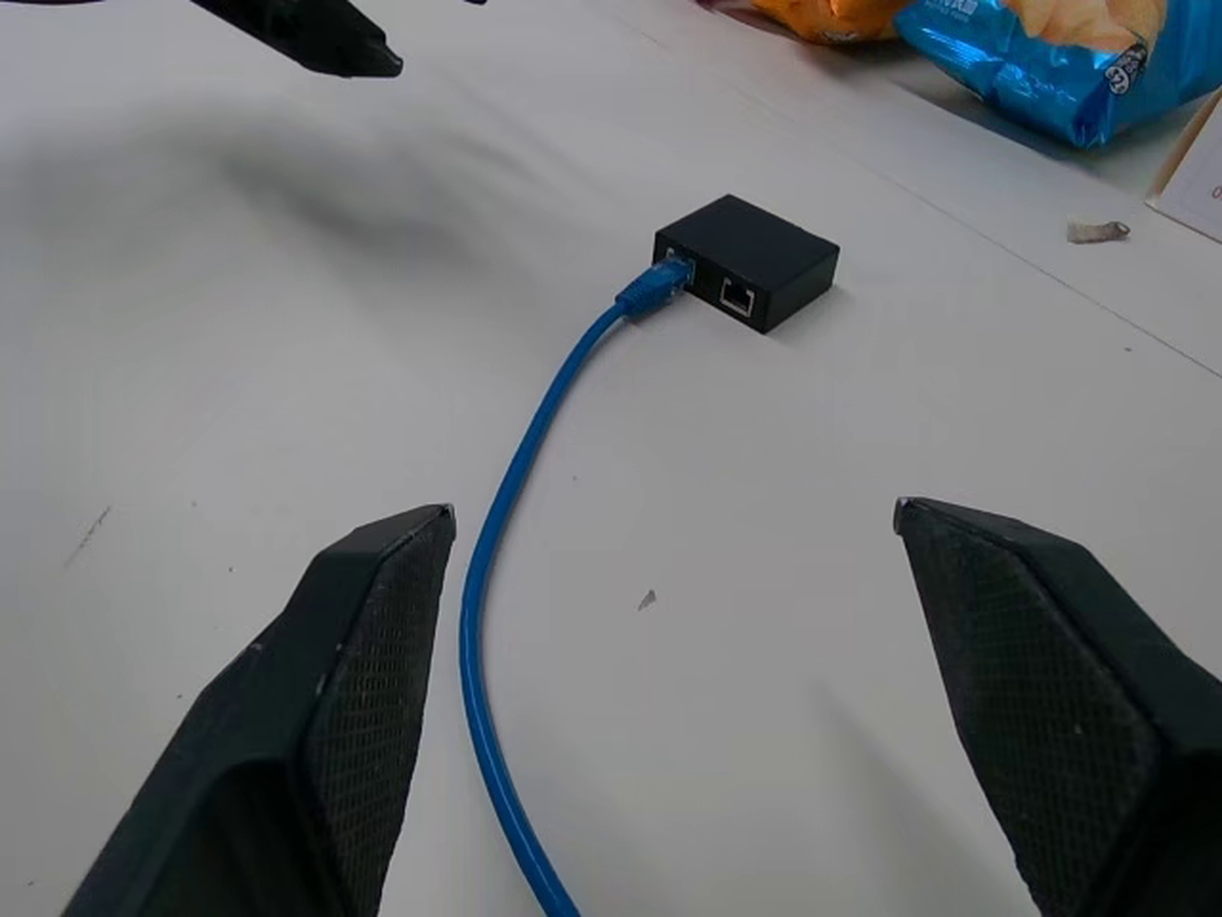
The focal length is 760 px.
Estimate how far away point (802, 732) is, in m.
0.157
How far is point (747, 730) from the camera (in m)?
0.159
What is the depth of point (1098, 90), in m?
0.340
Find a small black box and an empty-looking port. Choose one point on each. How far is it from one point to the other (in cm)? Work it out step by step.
Small black box: pixel (760, 266), depth: about 26.4 cm
Empty-looking port: pixel (736, 297), depth: about 26.6 cm
Difference in the image plane: about 1.3 cm
Depth difference = 26.6 - 26.4 = 0.2 cm
Distance = sqrt(difference in the image plane^2 + depth difference^2) = sqrt(1.3^2 + 0.2^2) = 1.3 cm
